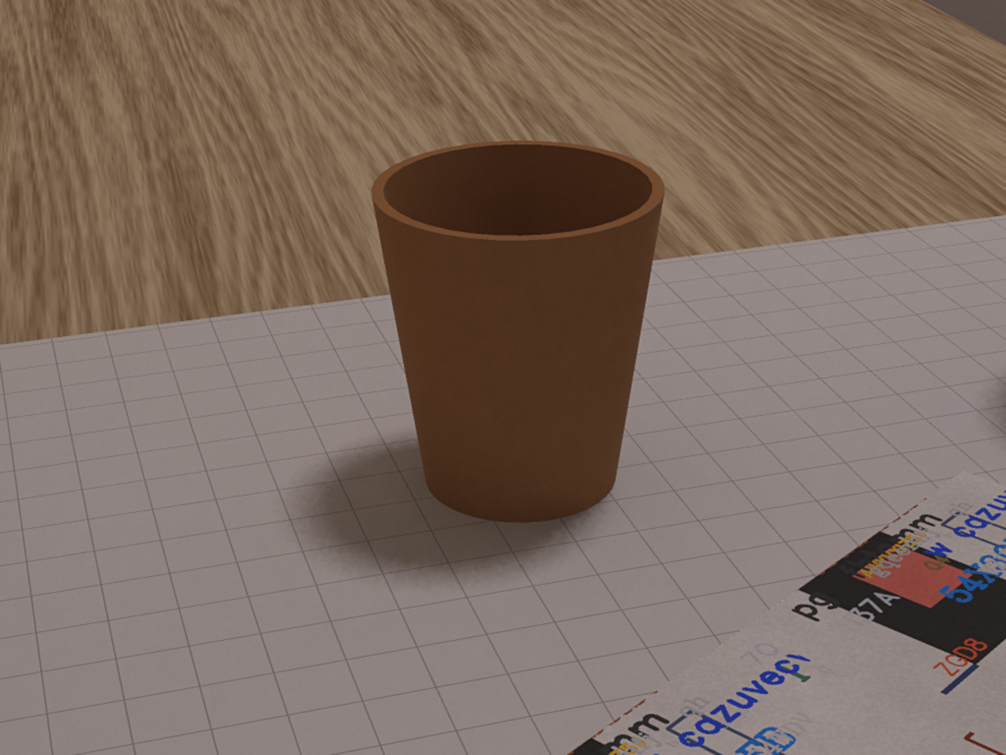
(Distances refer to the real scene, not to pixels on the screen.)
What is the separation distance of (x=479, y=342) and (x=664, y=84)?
403 mm

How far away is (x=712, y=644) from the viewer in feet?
1.361

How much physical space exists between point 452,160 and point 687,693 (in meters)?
0.215

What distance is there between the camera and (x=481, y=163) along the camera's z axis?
1.585 ft

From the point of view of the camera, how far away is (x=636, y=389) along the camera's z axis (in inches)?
21.01

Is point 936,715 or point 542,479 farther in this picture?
point 542,479

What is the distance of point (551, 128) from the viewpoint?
75.8cm

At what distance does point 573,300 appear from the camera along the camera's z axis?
432 mm

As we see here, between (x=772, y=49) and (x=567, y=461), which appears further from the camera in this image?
(x=772, y=49)

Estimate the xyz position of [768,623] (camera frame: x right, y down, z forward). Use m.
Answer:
(0.046, 0.043, 0.317)

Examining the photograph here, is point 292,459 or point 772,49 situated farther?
point 772,49

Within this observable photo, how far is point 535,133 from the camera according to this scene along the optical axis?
0.752 meters

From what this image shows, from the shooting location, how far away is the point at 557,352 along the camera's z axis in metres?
0.439

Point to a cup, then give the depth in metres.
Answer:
[519,317], 0.432 metres

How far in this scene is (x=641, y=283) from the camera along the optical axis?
448 millimetres

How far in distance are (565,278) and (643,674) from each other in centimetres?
9.3

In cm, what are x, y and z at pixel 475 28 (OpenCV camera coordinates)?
(-1.3, -17.2, 90.3)

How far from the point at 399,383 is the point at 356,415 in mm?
23
